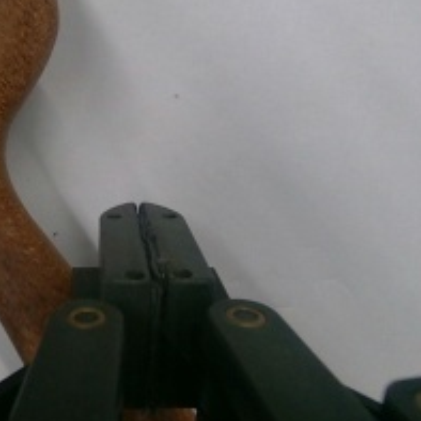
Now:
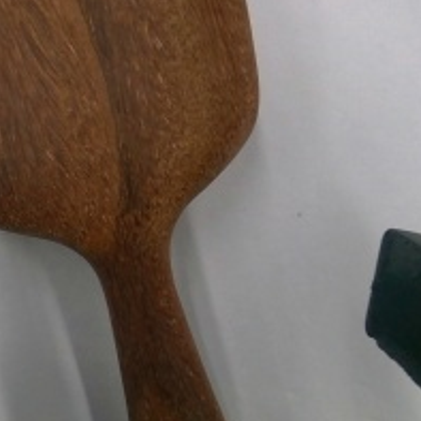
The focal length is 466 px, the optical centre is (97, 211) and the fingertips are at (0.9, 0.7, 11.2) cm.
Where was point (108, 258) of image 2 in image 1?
out of view
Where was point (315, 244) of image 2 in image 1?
[203, 124]
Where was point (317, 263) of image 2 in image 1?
[213, 142]
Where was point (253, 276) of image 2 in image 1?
[147, 179]
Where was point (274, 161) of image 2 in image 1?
[128, 50]
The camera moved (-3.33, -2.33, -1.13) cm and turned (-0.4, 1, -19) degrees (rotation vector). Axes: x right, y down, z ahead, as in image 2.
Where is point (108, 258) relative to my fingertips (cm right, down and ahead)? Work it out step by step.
Match in image 1: out of view, so can't triangulate
Estimated depth ≈ 10.0 cm
Right of the camera = (x − centre x) × depth / focal length = (108 − 97) × 10.0 / 466 = 0.2 cm
Down from the camera = (y − centre y) × depth / focal length = (258 − 211) × 10.0 / 466 = 1.0 cm
Offset = (right, down, depth) − fingertips = (0.2, 1.0, 10.0) − (0.9, 0.7, 11.2) = (-0.7, 0.3, -1.2) cm
Between the fingers? yes
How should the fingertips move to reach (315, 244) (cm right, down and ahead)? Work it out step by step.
Match in image 1: (203, 124)
Lens distortion: small
With the camera's turn undone = (203, 124) rotated by (0.4, -1, 19) degrees = (218, 159)
Shift in x = 218 − 315 = -97 px
Pixels from centre = 218 − 97 = 121 px
Depth = (focal length × move right − pixels from centre × move ahead) / shift = (466 × (-3.33) − 121 × (-1.13)) / (-97) = (-1551.78 − (-136.73)) / (-97) = -1415.05 / (-97) = 14.6 cm
Right of the camera = (x − centre x) × depth / focal length = (315 − 97) × 14.6 / 466 = 6.8 cm
Down from the camera = (y − centre y) × depth / focal length = (244 − 211) × 14.6 / 466 = 1.0 cm
Offset = (right, down, depth) − fingertips = (6.8, 1.0, 14.6) − (0.9, 0.7, 11.2) = (5.9, 0.3, 3.4) cm
Between the fingers? no
